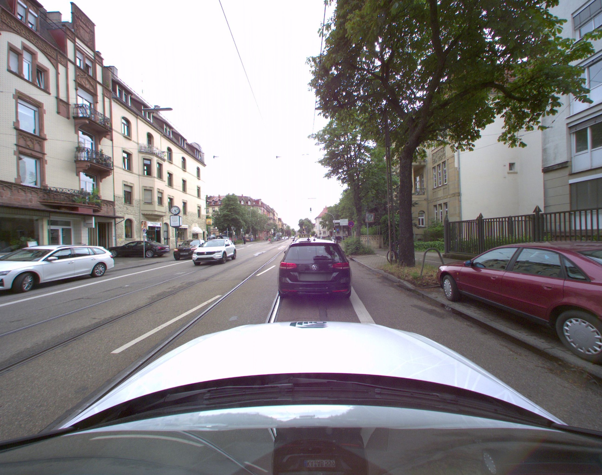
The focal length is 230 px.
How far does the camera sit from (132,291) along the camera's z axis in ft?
21.8

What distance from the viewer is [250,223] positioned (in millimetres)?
69377

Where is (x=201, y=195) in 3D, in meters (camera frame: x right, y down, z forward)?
(-18.85, -7.29, 41.16)

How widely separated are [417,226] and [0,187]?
1245 inches

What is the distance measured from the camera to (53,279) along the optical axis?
8.36 m

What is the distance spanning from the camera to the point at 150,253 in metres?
19.6

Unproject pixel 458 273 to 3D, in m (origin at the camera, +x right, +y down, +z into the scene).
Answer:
(3.44, 0.84, 5.05)

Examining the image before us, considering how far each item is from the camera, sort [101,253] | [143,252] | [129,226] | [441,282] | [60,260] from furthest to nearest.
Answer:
[129,226] > [143,252] > [101,253] > [60,260] > [441,282]

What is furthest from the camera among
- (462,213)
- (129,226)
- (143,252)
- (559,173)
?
(129,226)

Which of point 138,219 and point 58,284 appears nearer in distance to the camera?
point 58,284

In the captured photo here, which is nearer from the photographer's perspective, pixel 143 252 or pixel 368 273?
pixel 368 273

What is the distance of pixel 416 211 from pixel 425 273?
19346mm

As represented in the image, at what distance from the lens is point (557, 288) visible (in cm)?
308

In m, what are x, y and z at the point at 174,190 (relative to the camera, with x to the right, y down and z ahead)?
(-18.61, -6.34, 32.03)

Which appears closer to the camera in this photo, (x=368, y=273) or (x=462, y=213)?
(x=368, y=273)

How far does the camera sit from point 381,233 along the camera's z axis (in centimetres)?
2505

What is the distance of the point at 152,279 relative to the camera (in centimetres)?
875

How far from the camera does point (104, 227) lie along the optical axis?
2096cm

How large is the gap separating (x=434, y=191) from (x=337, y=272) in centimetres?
2365

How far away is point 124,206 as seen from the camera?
2272cm

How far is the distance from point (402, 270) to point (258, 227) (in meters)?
72.5

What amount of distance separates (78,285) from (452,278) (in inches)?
474

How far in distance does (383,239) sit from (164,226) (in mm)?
27587
